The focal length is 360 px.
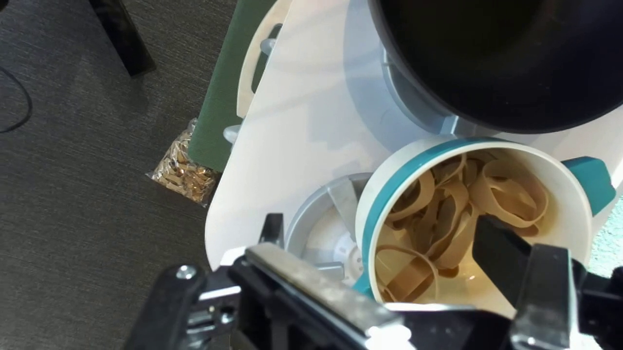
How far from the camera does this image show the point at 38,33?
939 mm

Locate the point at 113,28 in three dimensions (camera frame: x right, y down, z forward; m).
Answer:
(-0.519, -0.386, 0.926)

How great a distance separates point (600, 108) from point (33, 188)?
4.217 ft

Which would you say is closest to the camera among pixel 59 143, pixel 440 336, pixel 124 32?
pixel 440 336

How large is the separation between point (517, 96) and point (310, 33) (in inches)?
5.19

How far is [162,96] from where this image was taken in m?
1.020

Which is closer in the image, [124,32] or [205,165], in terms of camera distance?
[205,165]

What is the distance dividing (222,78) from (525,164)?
538mm

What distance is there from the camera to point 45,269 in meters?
1.101

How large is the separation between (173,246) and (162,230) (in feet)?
0.202

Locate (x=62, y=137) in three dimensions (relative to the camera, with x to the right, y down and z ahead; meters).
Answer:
(-0.711, -0.111, 1.012)

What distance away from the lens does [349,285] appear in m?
0.260

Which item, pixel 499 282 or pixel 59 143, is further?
pixel 59 143

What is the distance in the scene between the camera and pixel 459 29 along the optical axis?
0.734ft

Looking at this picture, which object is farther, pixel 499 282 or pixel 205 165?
pixel 205 165

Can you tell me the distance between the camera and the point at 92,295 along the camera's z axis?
45.07 inches

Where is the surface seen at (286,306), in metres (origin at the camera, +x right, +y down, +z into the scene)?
(-0.007, 0.033, 0.091)

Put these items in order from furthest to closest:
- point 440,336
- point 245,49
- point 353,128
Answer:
point 245,49
point 353,128
point 440,336

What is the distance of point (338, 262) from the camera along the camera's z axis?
25.5 centimetres

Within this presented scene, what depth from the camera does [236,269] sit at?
4.22 inches

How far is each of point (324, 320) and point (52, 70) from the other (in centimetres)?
117.8

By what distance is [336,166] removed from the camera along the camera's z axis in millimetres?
259

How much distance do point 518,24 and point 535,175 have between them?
0.323 feet
